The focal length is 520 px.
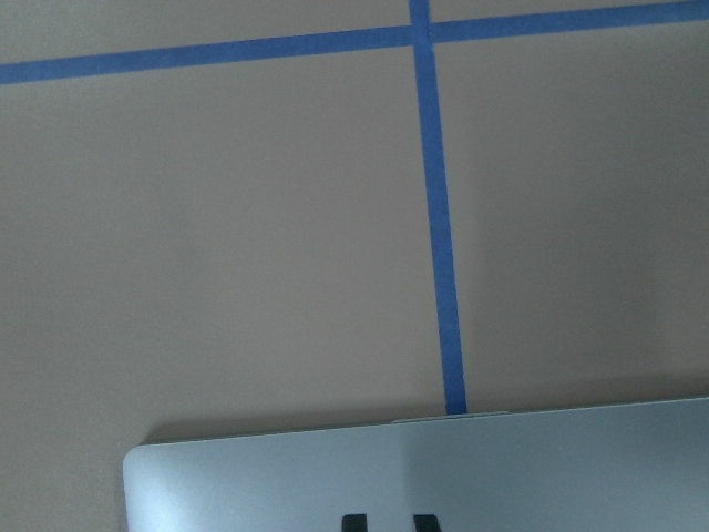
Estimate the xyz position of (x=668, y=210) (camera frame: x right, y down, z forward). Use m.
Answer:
(0.149, -0.028, 0.245)

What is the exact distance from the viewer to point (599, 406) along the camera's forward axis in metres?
0.239

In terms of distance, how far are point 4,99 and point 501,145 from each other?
244mm

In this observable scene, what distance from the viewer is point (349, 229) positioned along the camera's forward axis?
0.249 m

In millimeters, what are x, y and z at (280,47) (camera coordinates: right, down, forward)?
(-36, -108, 250)

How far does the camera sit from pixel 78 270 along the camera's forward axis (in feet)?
0.824

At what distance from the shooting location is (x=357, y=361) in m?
0.248

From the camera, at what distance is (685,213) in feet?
0.802

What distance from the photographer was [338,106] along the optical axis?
24.9 centimetres

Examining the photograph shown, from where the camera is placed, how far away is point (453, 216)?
0.247 meters

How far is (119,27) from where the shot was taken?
0.252m

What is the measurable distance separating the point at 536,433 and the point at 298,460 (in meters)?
0.112

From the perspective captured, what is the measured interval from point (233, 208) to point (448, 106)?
11.5 cm

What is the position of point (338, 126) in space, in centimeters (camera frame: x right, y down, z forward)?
(-0.8, -6.9, 24.9)

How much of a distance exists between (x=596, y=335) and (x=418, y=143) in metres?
0.125

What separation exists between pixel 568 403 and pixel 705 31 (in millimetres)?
190

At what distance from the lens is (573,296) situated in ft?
0.805

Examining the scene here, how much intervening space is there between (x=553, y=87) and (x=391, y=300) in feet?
0.421
